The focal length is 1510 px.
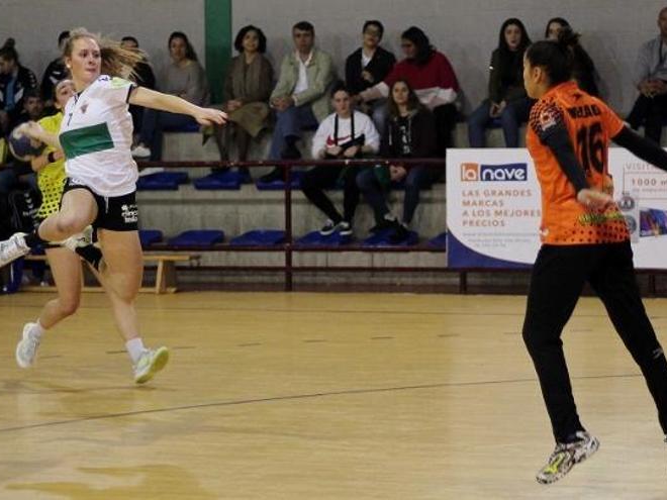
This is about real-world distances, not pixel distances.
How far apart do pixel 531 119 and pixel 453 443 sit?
1746mm

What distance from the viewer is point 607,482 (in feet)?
20.3

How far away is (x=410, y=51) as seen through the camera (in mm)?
17225

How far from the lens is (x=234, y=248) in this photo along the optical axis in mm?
15993

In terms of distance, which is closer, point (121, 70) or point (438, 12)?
point (121, 70)

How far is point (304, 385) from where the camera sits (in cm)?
906

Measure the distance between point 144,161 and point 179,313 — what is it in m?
3.62

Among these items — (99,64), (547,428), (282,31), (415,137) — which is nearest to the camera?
(547,428)

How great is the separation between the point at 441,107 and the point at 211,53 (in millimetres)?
3811

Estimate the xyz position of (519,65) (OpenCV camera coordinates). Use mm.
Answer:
(2073, -2056, 16764)

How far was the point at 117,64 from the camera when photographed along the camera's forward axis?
9171 millimetres

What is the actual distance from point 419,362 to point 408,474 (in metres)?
3.76

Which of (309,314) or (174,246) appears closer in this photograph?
(309,314)

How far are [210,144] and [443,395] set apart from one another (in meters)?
10.2

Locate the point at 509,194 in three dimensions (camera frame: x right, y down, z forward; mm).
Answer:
(1712, -539, 14637)

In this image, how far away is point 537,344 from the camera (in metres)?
6.12

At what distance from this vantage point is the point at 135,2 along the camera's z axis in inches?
784

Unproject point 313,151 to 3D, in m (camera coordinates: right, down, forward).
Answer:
(-0.22, -1.10, 16.69)

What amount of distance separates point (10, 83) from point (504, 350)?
995 cm

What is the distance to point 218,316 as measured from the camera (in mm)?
13431

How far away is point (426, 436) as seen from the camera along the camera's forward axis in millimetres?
7249

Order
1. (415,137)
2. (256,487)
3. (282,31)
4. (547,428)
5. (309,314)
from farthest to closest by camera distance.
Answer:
(282,31) → (415,137) → (309,314) → (547,428) → (256,487)
